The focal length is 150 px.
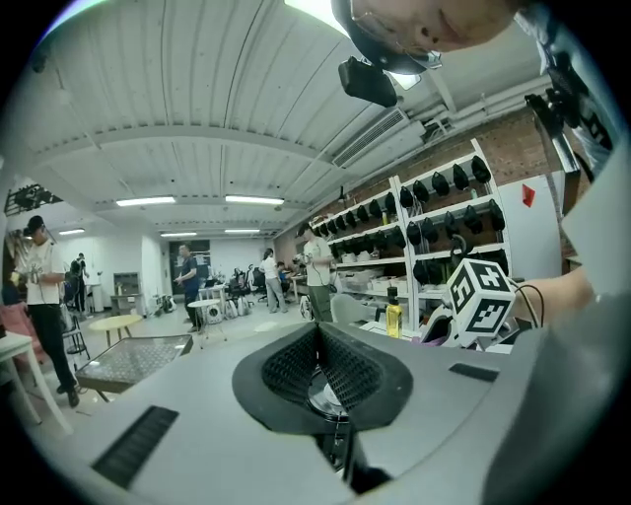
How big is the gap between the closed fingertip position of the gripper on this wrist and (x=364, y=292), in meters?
2.210

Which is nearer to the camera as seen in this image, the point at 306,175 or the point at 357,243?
the point at 357,243

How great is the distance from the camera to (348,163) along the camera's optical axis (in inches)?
89.29

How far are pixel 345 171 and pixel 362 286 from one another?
1.992 m

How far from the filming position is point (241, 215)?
4450 mm

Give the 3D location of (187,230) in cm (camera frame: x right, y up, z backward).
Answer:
(-425.4, 68.1, -407.7)

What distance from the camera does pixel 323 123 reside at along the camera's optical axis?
1695 mm

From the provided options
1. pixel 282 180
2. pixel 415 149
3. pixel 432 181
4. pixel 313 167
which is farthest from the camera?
pixel 282 180

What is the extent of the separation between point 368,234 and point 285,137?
73.84 inches

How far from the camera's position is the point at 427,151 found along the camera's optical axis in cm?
171.9

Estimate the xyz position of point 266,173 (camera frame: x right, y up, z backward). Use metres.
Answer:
(-0.966, 1.546, -2.700)

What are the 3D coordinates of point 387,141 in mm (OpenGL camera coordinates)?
(1014, 1528, -1692)

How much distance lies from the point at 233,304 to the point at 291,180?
10.481 ft

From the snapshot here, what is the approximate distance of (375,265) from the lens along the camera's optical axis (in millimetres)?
2325

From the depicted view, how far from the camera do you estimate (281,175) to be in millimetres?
2862

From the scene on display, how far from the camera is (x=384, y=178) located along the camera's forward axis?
7.964ft

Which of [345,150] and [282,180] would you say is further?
[282,180]

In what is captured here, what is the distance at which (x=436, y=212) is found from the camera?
127.9cm

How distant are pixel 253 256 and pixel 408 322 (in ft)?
16.699

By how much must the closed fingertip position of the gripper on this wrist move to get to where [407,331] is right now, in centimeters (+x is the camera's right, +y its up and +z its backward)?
(36.3, -27.4, -39.1)

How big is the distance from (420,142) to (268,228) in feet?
15.344

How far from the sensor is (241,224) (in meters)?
4.808

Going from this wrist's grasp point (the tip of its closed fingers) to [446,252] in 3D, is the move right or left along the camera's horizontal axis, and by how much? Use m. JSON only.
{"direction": "right", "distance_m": 1.387}

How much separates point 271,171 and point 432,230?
110.96 inches

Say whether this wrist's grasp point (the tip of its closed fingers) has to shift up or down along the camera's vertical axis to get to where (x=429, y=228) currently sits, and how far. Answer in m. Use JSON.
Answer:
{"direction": "up", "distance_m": 0.282}

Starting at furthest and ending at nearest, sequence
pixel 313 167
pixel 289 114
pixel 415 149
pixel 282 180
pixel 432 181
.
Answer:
1. pixel 282 180
2. pixel 313 167
3. pixel 415 149
4. pixel 289 114
5. pixel 432 181
